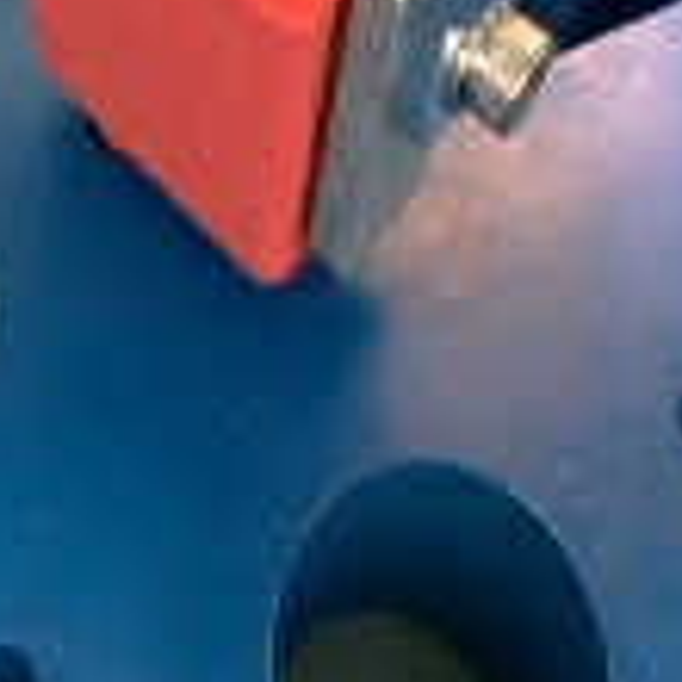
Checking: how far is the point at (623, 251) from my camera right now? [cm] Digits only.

16.2

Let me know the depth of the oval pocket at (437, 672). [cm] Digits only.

18.3

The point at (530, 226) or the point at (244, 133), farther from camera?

point at (530, 226)

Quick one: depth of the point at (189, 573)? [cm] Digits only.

13.4

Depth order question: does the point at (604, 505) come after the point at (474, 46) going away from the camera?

Yes.

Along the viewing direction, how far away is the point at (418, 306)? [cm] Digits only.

15.4

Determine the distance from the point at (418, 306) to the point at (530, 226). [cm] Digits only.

2.2

